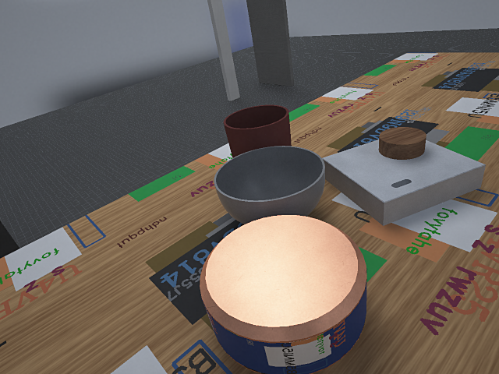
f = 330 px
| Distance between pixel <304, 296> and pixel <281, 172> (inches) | 5.8 |
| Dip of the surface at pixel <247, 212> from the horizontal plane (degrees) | 84 |
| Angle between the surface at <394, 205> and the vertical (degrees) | 0 |
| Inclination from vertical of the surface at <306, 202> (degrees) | 7 |
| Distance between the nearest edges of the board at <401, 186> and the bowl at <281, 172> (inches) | 0.8 |
